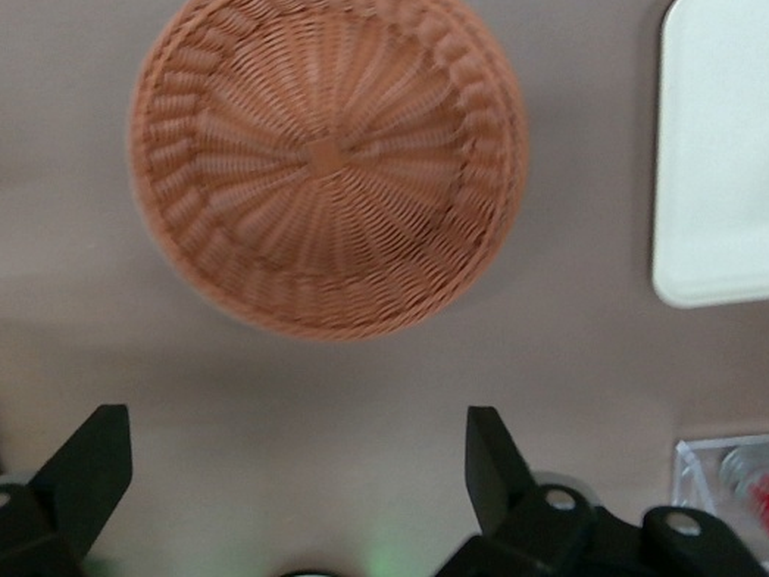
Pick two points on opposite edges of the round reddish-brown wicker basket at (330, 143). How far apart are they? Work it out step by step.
True size ~ 28.4 cm
Edge pixels: (131, 144), (527, 144)
Size in the image = 527 - 131 = 396 px
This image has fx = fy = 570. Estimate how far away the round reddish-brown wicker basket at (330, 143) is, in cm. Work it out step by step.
Distance = focal length * true size / size in the image = 570 * 28.4 / 396 = 40.9 cm
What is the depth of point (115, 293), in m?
0.523
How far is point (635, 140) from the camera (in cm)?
45.6
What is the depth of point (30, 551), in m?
0.086
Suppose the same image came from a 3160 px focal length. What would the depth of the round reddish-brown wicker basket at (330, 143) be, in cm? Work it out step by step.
Distance = focal length * true size / size in the image = 3160 * 28.4 / 396 = 226.6 cm
